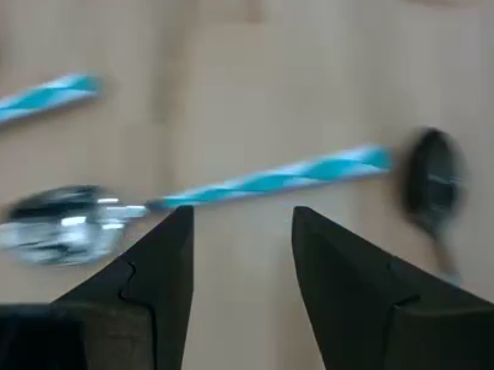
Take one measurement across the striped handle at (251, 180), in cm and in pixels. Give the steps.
Actual size ≈ 12.5 cm
Opposite edges: (162, 197), (390, 156)
Size in the image = √((390 - 162)² + (197 - 156)²) = 232 px
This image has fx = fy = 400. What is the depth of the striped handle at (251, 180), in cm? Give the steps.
Distance = focal length · actual size / size in the image = 400 · 12.5 / 232 = 21.6 cm
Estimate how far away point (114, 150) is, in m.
0.225
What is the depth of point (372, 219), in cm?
21.4
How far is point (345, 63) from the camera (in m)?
0.236
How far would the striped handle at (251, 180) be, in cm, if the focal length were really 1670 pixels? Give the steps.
Distance = focal length · actual size / size in the image = 1670 · 12.5 / 232 = 90.0 cm
